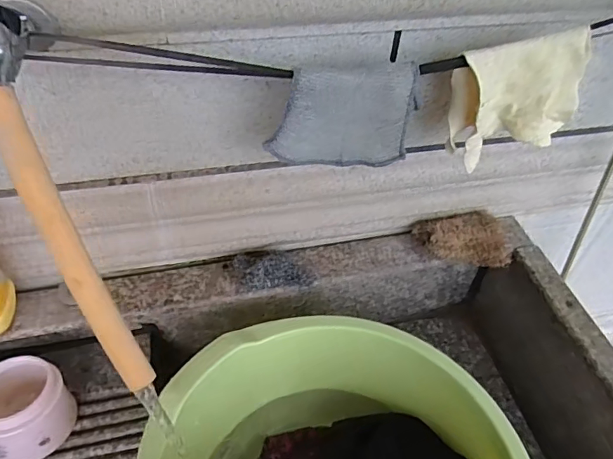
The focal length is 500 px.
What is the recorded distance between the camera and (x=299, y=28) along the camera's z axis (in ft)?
1.47

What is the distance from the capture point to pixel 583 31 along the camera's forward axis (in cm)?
45.2

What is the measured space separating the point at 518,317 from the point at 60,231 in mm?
641

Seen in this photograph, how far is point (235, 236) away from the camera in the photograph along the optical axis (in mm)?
628

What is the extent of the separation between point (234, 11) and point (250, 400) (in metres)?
0.48

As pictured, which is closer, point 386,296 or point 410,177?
point 410,177

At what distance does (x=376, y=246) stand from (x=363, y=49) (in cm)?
28.4

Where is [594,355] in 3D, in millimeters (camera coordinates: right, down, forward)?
(335, 148, 577)

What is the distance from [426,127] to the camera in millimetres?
583

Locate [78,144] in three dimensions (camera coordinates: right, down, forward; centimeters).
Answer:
(-22.8, -8.5, 49.6)

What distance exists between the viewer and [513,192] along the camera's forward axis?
0.69 metres

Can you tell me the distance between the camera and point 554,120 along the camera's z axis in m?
0.51

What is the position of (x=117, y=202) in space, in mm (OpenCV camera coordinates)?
(-209, -30, 547)

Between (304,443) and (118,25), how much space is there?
52.5 cm

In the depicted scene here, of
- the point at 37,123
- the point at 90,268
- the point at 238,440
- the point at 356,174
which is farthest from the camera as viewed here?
the point at 238,440

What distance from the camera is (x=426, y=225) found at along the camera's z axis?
0.67 metres

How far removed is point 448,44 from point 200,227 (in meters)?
0.34

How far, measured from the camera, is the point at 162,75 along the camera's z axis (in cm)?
46.2

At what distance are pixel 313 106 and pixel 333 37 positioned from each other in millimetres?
82

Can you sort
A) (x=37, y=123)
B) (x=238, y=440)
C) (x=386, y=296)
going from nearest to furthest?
(x=37, y=123) < (x=238, y=440) < (x=386, y=296)

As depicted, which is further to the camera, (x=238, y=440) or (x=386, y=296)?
(x=386, y=296)

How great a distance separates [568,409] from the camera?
2.176 feet

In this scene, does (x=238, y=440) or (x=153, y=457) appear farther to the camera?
(x=238, y=440)
